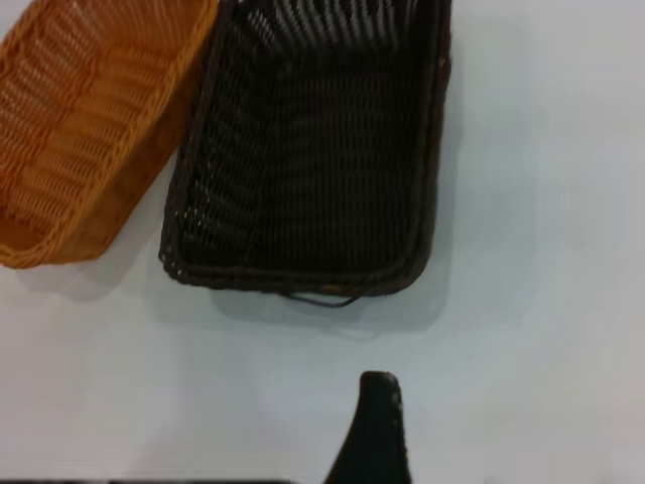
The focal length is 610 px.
How far away from the viewer does pixel 497,385 sit, in millimeters? Return JSON.
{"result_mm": 461}

Distance of pixel 353,353 from the lens, in millimeters? Return JSON.
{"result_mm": 496}

Camera-to-pixel 185,208 range, in millimeters? Return JSON.
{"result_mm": 508}

Is pixel 386,153 at less than 1000 mm from the camera? Return JSON.
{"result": true}

Next, the distance between pixel 185,208 and pixel 497,385. Measure in millimeters. Return JSON.
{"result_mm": 283}

How far does pixel 544,135 lie from the point of view of this shot, in millimeters? Return JSON.
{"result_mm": 528}

What's the depth to pixel 390,190, in millimeters? Return JSON.
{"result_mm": 562}

What's the z-distance of pixel 200,152 from the camera, in millimeters? Return JSON.
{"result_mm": 535}

